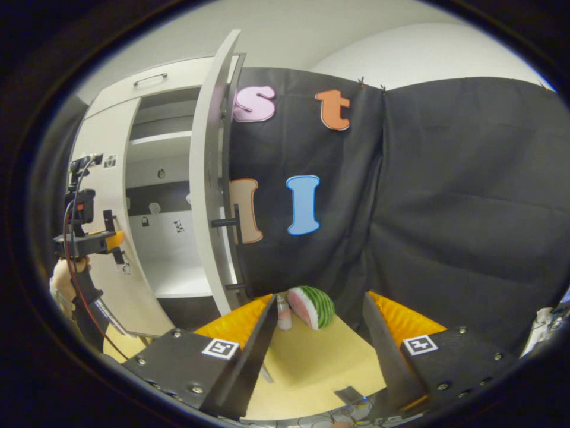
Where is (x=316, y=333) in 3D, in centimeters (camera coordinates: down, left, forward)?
(56.4, -10.5, 63.8)

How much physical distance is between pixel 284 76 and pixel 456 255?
1.178 m

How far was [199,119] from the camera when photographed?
15.7 centimetres

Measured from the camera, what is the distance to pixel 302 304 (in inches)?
28.64

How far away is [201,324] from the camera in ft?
1.735

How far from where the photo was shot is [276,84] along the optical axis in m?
0.710

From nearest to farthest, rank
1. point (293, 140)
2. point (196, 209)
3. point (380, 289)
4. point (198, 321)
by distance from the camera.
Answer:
point (196, 209) → point (198, 321) → point (293, 140) → point (380, 289)

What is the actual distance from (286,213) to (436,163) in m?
0.704

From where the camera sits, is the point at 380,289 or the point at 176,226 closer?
the point at 176,226

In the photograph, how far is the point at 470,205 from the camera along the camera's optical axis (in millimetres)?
420

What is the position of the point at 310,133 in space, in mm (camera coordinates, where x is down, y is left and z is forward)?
(-416, -104, 789)

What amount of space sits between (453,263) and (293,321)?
73.9 cm

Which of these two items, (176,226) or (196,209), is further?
(176,226)

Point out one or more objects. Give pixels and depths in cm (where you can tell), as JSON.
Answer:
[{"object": "yellow-wood tabletop", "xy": [317, 368]}, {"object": "watermelon slice", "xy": [311, 306], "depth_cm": 69.2}, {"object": "small bottle", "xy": [284, 315], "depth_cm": 65.4}]

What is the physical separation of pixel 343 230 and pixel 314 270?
298mm

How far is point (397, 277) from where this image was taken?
0.785 metres

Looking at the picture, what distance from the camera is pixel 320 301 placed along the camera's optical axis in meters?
0.714

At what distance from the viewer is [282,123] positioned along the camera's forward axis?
768 mm
